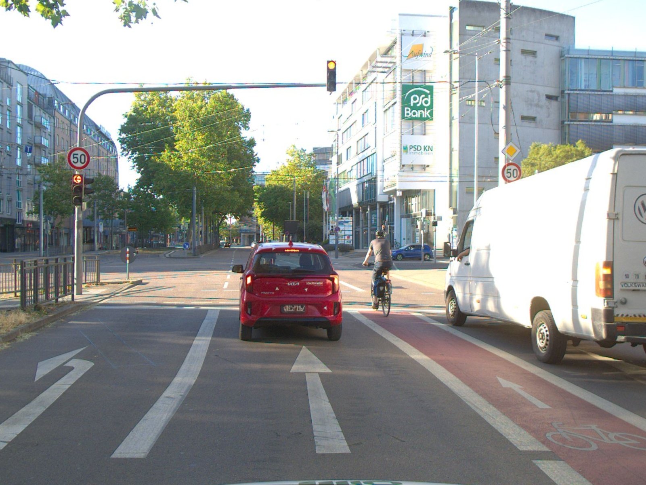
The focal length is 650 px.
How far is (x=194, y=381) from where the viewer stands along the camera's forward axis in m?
7.09

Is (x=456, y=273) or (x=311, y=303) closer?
(x=311, y=303)

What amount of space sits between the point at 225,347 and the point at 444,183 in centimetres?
6553

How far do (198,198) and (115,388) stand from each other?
63.8 m

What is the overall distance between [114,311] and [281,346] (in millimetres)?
5754

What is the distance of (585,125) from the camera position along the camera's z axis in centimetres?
7084

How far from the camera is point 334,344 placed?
9.82 meters

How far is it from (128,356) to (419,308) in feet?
27.7

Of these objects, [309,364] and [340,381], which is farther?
[309,364]

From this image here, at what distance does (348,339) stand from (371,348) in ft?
3.16

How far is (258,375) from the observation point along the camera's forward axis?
752cm

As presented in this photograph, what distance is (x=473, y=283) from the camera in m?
11.7

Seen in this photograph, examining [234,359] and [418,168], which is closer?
[234,359]

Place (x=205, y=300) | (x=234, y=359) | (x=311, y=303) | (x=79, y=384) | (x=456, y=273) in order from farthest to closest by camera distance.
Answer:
1. (x=205, y=300)
2. (x=456, y=273)
3. (x=311, y=303)
4. (x=234, y=359)
5. (x=79, y=384)

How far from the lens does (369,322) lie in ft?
40.9

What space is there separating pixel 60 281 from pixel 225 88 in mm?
6921

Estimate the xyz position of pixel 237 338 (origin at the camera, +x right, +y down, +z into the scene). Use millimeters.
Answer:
(-1346, 1444, 10243)

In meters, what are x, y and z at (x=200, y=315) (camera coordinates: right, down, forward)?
(-2.49, 1.40, 13.19)

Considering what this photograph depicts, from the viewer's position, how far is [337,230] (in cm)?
6525

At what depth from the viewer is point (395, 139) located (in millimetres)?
71804

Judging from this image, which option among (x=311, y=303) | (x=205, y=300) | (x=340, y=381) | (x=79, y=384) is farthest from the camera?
(x=205, y=300)

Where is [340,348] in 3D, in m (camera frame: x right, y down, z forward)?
(0.25, 1.46, 9.41)

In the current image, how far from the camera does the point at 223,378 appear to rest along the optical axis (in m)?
7.33
